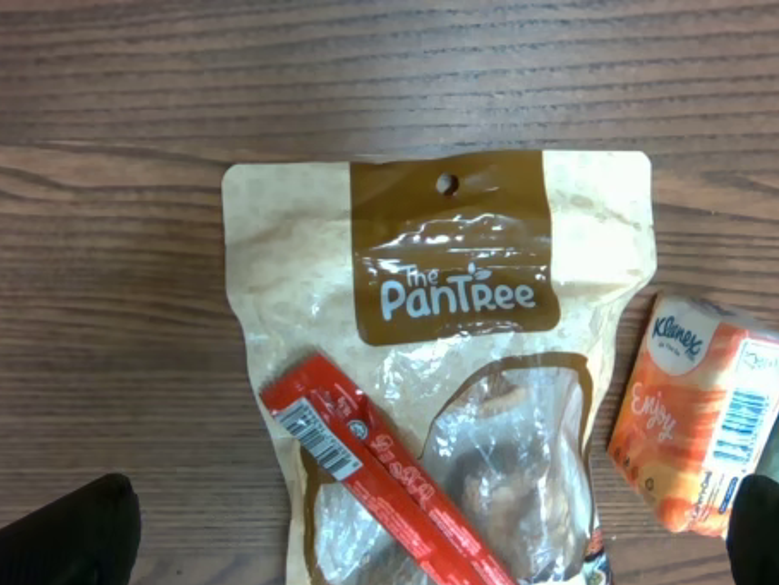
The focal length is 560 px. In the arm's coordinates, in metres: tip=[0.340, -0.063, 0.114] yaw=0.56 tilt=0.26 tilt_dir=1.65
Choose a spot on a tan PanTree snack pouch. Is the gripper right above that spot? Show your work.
Tan PanTree snack pouch: at (448, 271)
Going straight down, the gripper lands at: (388, 345)
Error right in the picture ≈ 0.021 m
Error up in the picture ≈ 0.024 m
Picture right, in the arm's axes = (cos(yaw), sin(yaw)) = (cos(0.56), sin(0.56)) = (0.847, 0.531)
Picture up, in the arm's axes = (-sin(yaw), cos(yaw)) = (-0.531, 0.847)
Move = error right × picture right + error up × picture up = 0.021 × (0.847, 0.531) + 0.024 × (-0.531, 0.847) = (0.005, 0.031) m
Target = tip + move = (0.340, -0.063) + (0.005, 0.031) = (0.345, -0.032) m
Distance to move = √(0.005² + 0.031²) = 0.031 m
Lined up (within 0.02 m)? 0.031 ≥ 0.02, so no
